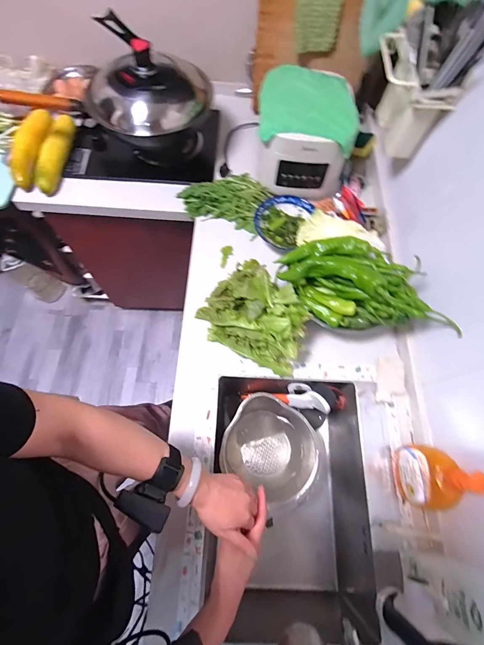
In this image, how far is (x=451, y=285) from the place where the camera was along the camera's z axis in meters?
0.83

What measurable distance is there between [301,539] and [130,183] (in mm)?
1028

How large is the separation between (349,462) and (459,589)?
0.35 m

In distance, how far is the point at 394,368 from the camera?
2.242ft

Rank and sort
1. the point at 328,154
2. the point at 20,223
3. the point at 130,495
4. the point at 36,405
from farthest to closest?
1. the point at 20,223
2. the point at 328,154
3. the point at 130,495
4. the point at 36,405

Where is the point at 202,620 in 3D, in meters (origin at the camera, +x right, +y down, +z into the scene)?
(-0.052, 0.397, 0.408)

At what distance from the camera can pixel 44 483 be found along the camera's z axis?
41.5cm

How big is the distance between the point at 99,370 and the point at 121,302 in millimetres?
331

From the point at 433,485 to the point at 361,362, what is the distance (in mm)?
267

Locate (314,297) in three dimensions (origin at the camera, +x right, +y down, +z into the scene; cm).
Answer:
(15.9, -5.4, 67.3)

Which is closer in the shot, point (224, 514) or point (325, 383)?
point (224, 514)

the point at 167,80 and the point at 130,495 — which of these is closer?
the point at 130,495

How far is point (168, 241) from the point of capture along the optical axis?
103.0 centimetres

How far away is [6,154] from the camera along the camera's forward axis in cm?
86.5

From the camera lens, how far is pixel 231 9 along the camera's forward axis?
920mm

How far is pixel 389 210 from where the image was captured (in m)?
0.85

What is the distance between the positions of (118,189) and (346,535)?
1068 millimetres

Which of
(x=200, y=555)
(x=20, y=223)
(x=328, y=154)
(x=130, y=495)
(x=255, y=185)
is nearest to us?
(x=130, y=495)

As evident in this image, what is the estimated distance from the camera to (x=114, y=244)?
109.3cm

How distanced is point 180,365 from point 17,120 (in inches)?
34.58

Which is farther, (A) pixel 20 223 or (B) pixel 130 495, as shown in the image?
(A) pixel 20 223

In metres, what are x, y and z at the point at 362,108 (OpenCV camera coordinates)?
(0.387, -0.687, 0.984)

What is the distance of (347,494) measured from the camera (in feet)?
2.50
